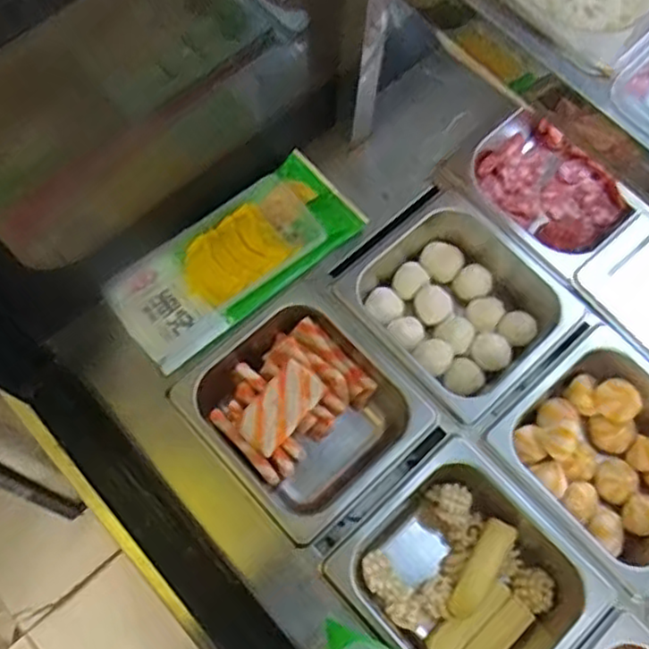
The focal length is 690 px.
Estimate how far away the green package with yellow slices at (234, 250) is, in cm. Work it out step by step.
Edges: (130, 335), (332, 184)
True span ≈ 22.2 cm
Span in the image = √((332 - 130)² + (335 - 184)²) = 252 px
Distance from the camera = focal length × true span / span in the image = 690 × 22.2 / 252 = 60.8 cm
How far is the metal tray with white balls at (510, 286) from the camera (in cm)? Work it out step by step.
Edges: (389, 234), (525, 372)
True span ≈ 17.9 cm
Span in the image = √((525 - 389)² + (372 - 234)²) = 194 px
Distance from the camera = focal length × true span / span in the image = 690 × 17.9 / 194 = 63.7 cm
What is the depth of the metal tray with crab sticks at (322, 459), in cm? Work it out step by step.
Edges: (232, 334), (370, 485)
True span ≈ 18.2 cm
Span in the image = √((370 - 232)² + (485 - 334)²) = 205 px
Distance from the camera = focal length × true span / span in the image = 690 × 18.2 / 205 = 61.3 cm
